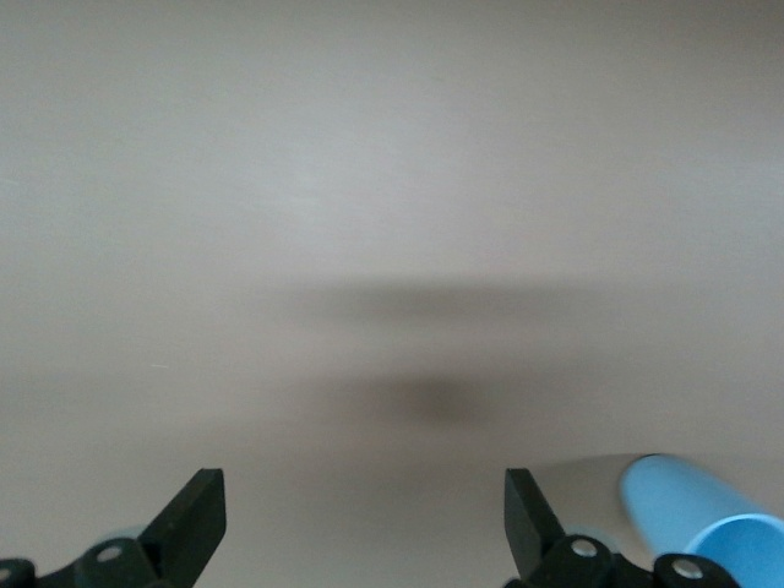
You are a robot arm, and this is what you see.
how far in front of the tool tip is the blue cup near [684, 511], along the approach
Approximately 5.2 in.
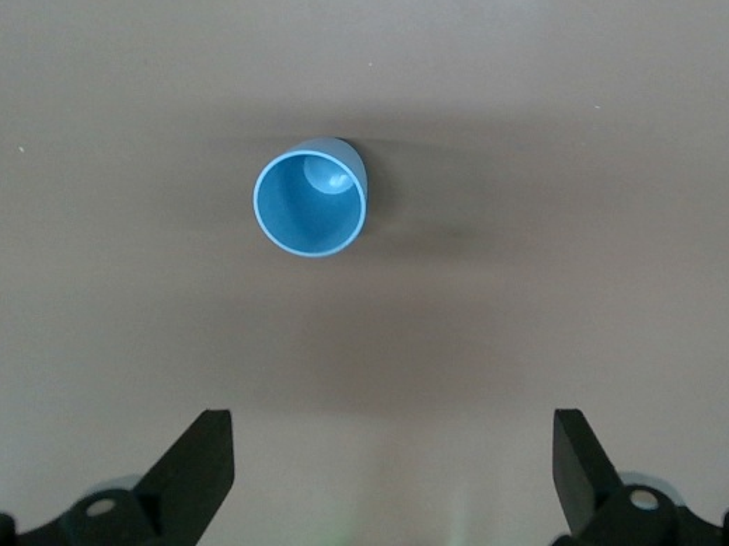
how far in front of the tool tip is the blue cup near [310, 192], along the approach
Approximately 12.4 in.
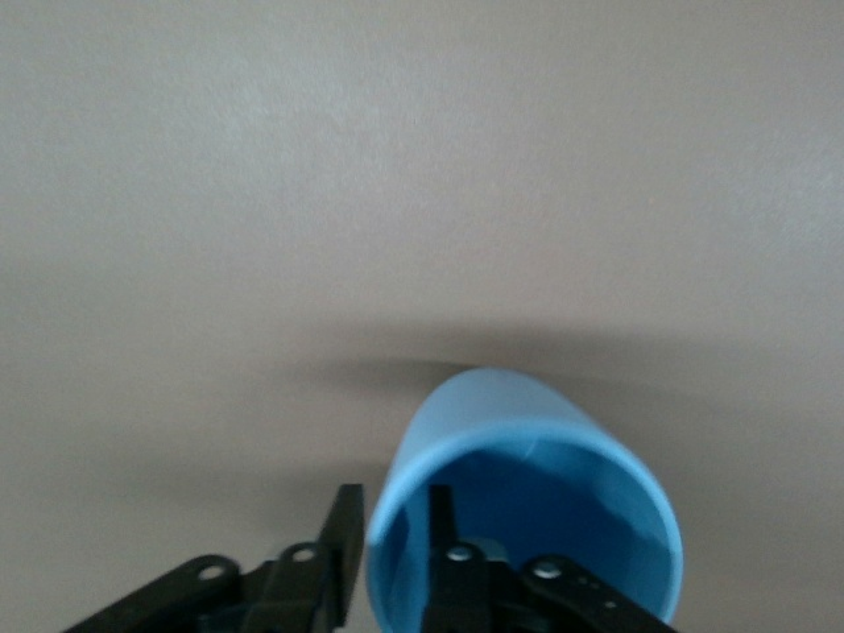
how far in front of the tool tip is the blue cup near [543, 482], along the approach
Approximately 1.7 in.
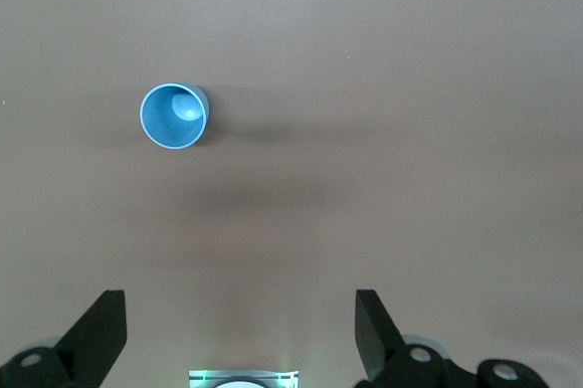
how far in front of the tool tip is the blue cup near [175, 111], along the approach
Approximately 15.9 in.
